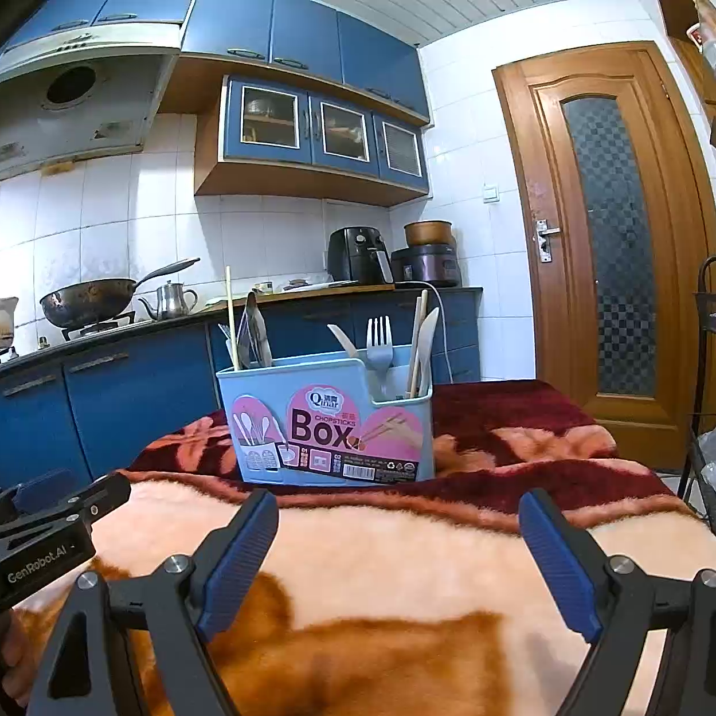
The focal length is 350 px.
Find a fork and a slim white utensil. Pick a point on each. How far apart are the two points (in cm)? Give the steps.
Fork: at (378, 353), depth ≈ 32.3 cm
Slim white utensil: at (349, 348), depth ≈ 31.0 cm
Offset across the image ≈ 2.5 cm
Depth offset = 32.3 − 31.0 = 1.3 cm
Distance = √(offset across the image² + depth offset²) = √(2.5² + 1.3²) = 2.8 cm
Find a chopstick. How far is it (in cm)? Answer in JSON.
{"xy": [234, 353], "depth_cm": 31.2}
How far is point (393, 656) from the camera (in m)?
0.124
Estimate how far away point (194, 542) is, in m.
0.212
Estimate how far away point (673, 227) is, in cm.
90.5
